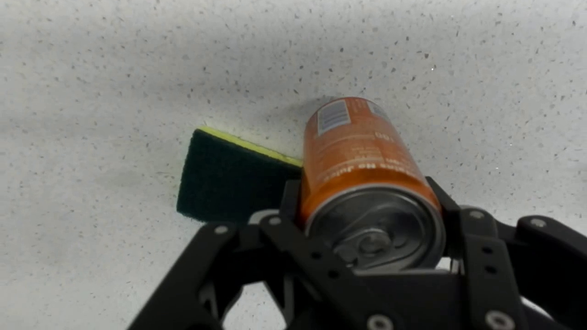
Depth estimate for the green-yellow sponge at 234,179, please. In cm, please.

22.6 centimeters.

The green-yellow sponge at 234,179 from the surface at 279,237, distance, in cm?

11.9 centimeters.

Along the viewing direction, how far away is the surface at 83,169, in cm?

24.8 centimeters.

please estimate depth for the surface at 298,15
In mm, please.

196 millimeters.

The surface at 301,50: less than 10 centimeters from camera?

No.

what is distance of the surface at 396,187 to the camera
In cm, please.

12.5 centimeters.

